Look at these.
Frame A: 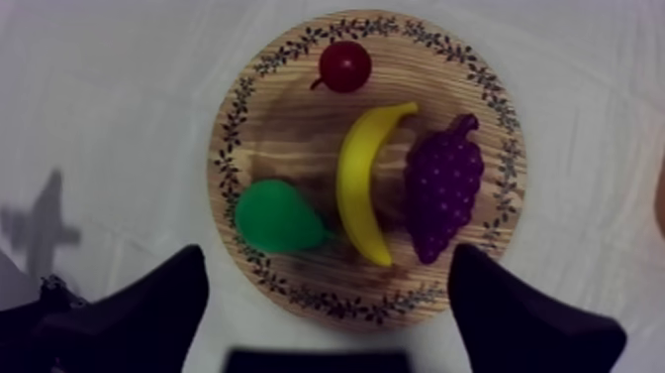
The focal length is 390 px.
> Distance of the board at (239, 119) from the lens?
roughly 36.4 centimetres
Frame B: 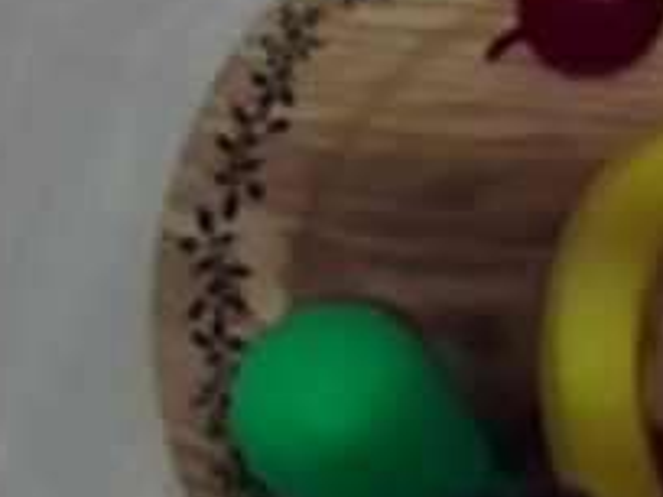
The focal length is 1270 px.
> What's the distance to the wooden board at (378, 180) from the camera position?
roughly 41.3 centimetres
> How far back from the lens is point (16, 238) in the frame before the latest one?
roughly 40.7 centimetres
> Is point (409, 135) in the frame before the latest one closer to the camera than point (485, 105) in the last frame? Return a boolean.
true
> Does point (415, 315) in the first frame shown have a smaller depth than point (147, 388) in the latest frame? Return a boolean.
true
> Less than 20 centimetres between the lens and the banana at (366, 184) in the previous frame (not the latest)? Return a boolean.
false
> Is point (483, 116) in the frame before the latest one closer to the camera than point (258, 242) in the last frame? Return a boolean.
true
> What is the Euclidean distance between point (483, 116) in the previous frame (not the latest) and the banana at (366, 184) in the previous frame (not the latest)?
roughly 12.8 centimetres
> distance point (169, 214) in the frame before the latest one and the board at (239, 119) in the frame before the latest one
roughly 12.7 centimetres
